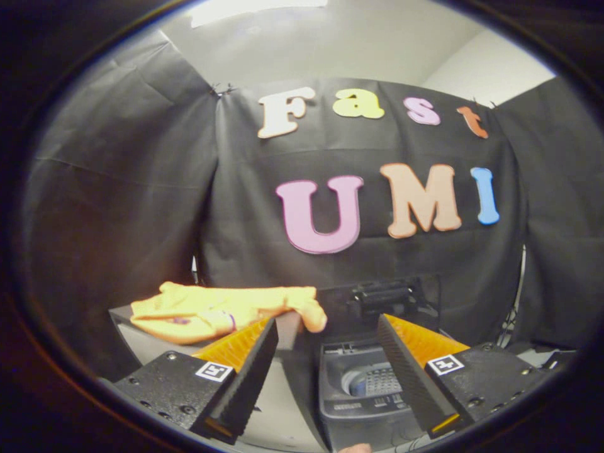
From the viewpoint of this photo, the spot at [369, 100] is 0.724 m away.
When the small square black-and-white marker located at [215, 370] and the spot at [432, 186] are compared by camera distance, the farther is the spot at [432, 186].
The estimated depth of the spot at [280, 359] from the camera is 0.181 m.
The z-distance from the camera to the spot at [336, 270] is 0.685 m.
